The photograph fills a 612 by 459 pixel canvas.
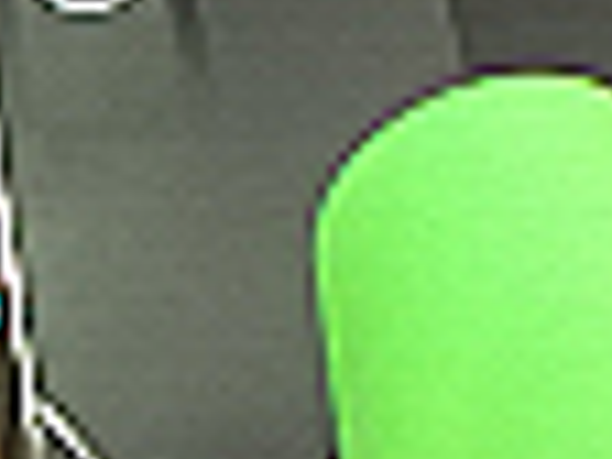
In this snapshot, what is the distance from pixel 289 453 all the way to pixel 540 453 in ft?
1.05

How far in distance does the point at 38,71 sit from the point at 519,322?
344mm

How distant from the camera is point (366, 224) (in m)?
0.16

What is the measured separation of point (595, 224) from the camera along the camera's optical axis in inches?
5.12

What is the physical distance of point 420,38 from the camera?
0.47m

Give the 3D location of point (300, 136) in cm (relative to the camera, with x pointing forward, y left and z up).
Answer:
(45.1, 0.3, 4.2)

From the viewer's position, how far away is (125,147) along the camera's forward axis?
0.43 metres

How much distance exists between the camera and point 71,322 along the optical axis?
1.337 ft

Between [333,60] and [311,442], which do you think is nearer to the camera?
[311,442]

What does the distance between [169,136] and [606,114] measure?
0.990 ft

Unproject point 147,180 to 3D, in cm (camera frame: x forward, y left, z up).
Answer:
(43.0, 7.0, 2.2)

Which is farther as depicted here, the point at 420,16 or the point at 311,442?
the point at 420,16

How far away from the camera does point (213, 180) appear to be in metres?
0.44

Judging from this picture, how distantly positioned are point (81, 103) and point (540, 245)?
0.33 m

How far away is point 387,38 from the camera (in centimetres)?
47.0

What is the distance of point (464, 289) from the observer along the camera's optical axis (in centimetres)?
13.1

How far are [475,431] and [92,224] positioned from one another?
0.32 m

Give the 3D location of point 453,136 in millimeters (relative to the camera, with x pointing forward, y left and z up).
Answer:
(152, -22, 14)

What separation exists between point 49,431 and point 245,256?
112mm

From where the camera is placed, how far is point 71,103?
42.7cm
